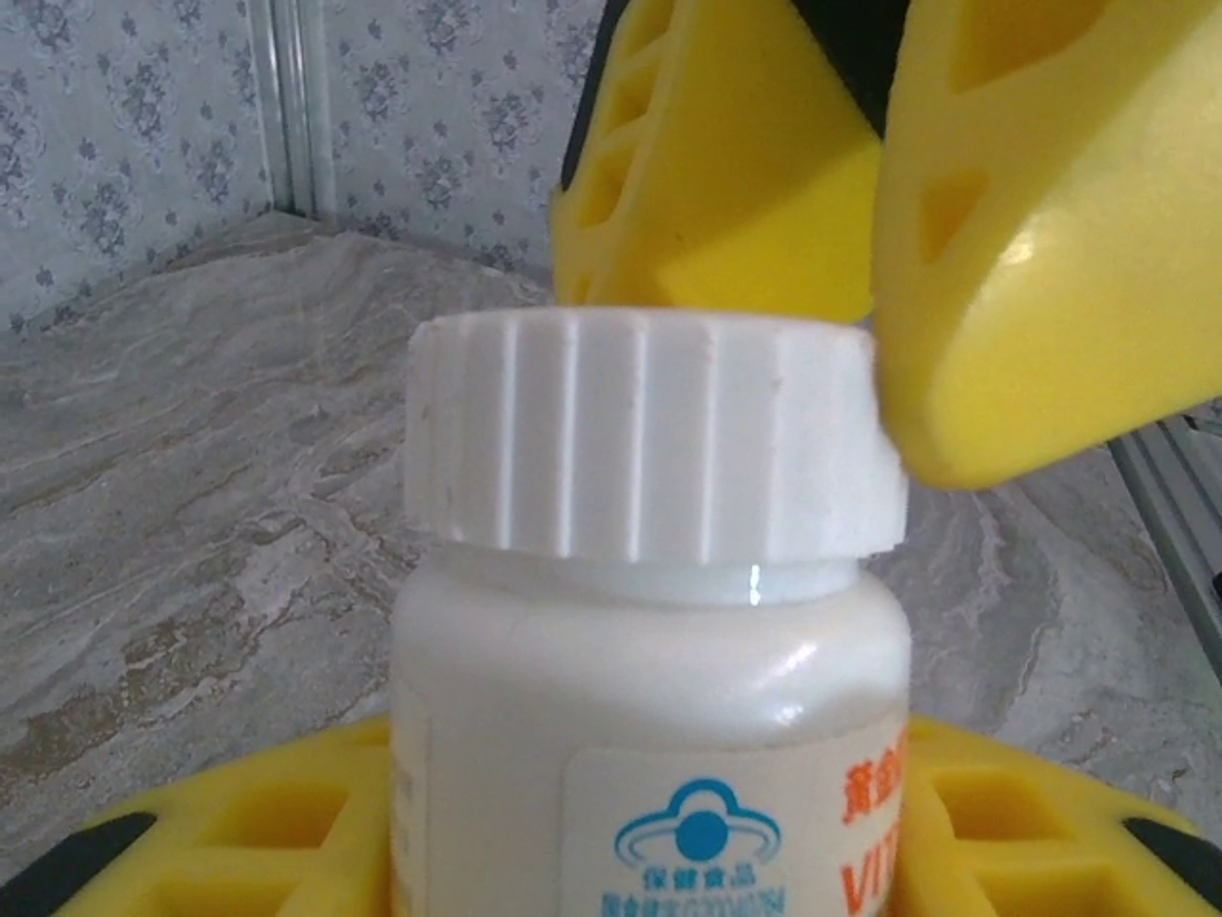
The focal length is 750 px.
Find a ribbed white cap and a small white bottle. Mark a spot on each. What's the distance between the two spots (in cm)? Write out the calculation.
Ribbed white cap: pixel (596, 434), depth: about 4.6 cm
Small white bottle: pixel (652, 658), depth: about 4.7 cm
Offset in the image plane: about 1.4 cm
Depth offset = 4.7 - 4.6 = 0.1 cm
Total distance = sqrt(offset in the image plane^2 + depth offset^2) = sqrt(1.4^2 + 0.1^2) = 1.4 cm
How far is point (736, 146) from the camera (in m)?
0.088
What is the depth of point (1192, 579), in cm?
45.1
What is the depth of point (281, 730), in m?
0.288
